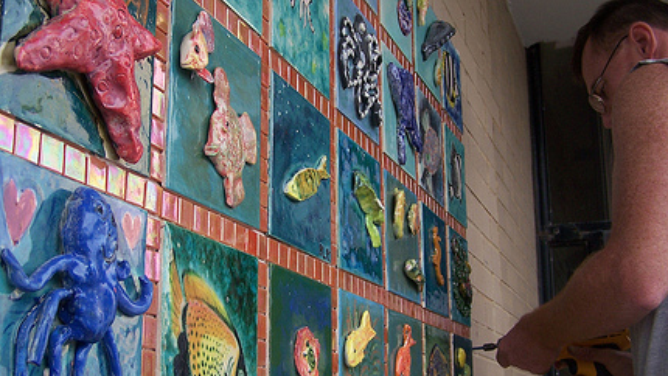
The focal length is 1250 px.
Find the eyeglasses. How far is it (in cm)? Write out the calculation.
Location: (600, 83)
Edges: (594, 109), (626, 34)
Size in the image = √((626 - 594)² + (109 - 34)²) = 82 px
Physical size ≈ 12.0 cm
Distance = focal length · physical size / size in the image = 1250 · 12.0 / 82 = 182.9 cm
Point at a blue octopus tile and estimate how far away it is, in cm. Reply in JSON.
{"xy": [34, 308], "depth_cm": 107.2}
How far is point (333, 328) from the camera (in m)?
1.739
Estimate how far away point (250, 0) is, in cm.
153.3
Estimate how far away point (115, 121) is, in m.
1.186
